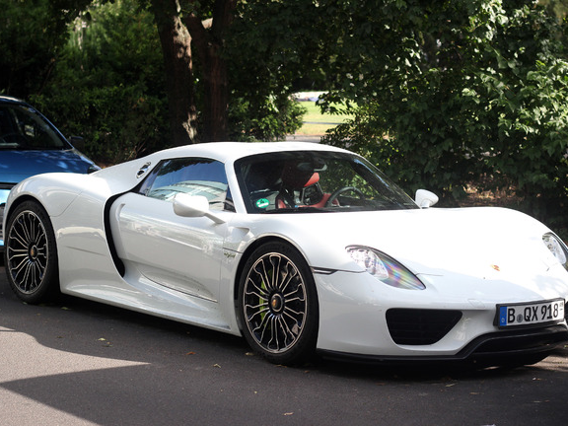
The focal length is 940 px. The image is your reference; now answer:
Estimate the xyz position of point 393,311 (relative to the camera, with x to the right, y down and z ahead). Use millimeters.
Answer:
(623, 556, 5304)

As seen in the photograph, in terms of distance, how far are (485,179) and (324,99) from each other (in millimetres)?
2385

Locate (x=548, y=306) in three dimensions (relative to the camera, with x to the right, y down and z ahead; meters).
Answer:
(1.55, 0.55, 5.48)

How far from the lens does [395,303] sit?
207 inches

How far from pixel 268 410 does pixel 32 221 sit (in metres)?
3.68

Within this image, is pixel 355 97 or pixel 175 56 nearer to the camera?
pixel 355 97

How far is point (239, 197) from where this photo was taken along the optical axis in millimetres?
6391

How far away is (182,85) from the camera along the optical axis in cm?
1390

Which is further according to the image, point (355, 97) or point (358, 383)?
point (355, 97)

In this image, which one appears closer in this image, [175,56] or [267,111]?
[175,56]

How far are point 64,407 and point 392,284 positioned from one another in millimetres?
1927

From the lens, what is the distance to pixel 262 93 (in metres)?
14.2

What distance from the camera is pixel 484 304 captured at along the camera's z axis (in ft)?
17.3

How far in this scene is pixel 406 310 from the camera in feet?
17.4

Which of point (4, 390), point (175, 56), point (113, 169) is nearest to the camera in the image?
point (4, 390)

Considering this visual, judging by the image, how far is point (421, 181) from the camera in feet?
34.7

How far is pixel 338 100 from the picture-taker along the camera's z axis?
1170 cm

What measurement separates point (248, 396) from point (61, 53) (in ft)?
48.7

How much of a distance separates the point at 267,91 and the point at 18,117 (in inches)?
174

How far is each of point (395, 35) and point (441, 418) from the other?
22.0ft

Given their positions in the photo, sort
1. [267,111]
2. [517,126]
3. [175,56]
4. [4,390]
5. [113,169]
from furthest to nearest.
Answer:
[267,111]
[175,56]
[517,126]
[113,169]
[4,390]

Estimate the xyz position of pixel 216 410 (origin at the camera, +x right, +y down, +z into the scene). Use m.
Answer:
(-0.35, 1.03, 4.89)

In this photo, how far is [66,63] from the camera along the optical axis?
18958mm
